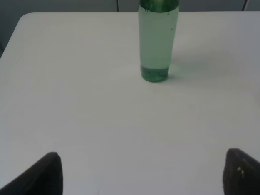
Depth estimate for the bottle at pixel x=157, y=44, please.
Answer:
Looks like 404 mm.
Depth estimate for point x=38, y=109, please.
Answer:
Looks like 447 mm.
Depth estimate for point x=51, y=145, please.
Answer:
Looks like 399 mm.
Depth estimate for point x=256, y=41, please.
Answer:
Looks like 551 mm.
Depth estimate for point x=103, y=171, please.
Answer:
Looks like 364 mm.
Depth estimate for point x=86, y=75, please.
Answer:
Looks like 502 mm.
